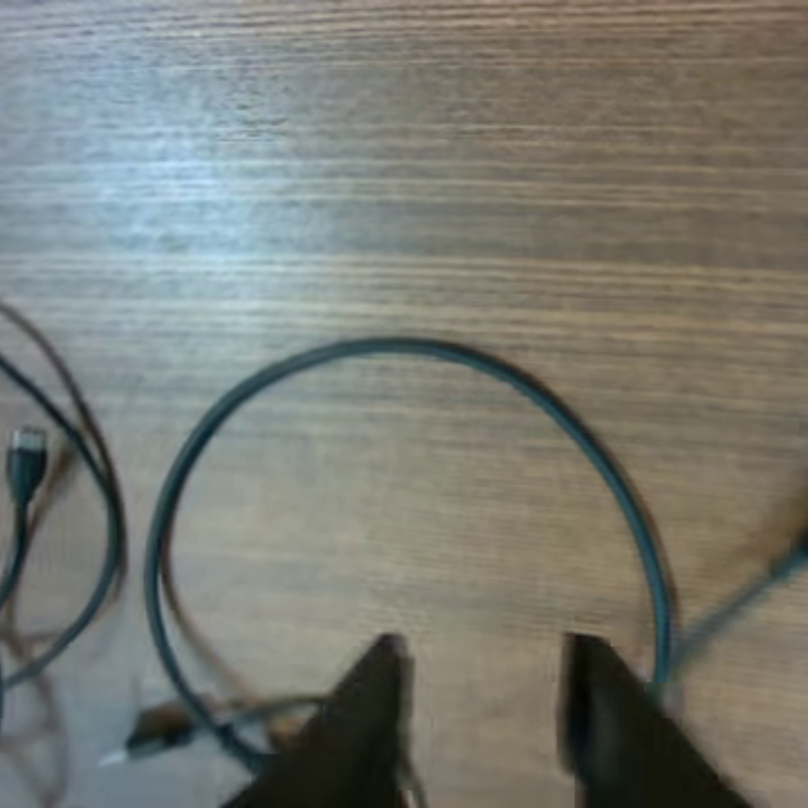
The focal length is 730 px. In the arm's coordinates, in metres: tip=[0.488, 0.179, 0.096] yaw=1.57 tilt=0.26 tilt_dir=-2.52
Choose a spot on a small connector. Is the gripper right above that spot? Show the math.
Small connector: pixel (25, 467)
Where the gripper would land: (558, 448)
Gap right in the picture ≈ -0.159 m
Gap up in the picture ≈ -0.012 m
Picture right, in the arm's axes = (cos(yaw), sin(yaw)) = (cos(1.57), sin(1.57)) = (0.001, 1.000)
Picture up, in the arm's axes = (-sin(yaw), cos(yaw)) = (-1.000, 0.001)
Move = gap right × picture right + gap up × picture up = -0.159 × (0.001, 1.000) + (-0.012) × (-1.000, 0.001) = (0.012, -0.159) m
Goal = tip + move = (0.488, 0.179) + (0.012, -0.159) = (0.500, 0.020) m
Distance to move = √(0.012² + (-0.159)²) = 0.159 m
Lined up (within 0.02 m)? 0.159 ≥ 0.02, so no
